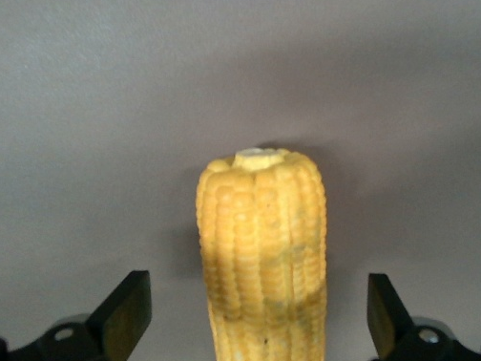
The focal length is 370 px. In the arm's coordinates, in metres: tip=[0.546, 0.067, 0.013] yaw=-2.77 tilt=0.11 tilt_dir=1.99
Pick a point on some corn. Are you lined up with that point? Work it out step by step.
Corn: at (261, 203)
Where the gripper would land: (262, 282)
Gap right in the picture ≈ 0.002 m
Gap up in the picture ≈ 0.046 m
Picture right, in the arm's axes = (cos(yaw), sin(yaw)) = (cos(-2.77), sin(-2.77)) = (-0.932, -0.363)
Picture up, in the arm's axes = (-sin(yaw), cos(yaw)) = (0.363, -0.932)
Move = gap right · picture right + gap up · picture up = 0.002 · (-0.932, -0.363) + 0.046 · (0.363, -0.932) = (0.015, -0.044) m
Target = tip + move = (0.546, 0.067) + (0.015, -0.044) = (0.561, 0.023) m
Distance to move = √(0.015² + (-0.044)²) = 0.046 m
Lined up (within 0.02 m)? 0.046 ≥ 0.02, so no
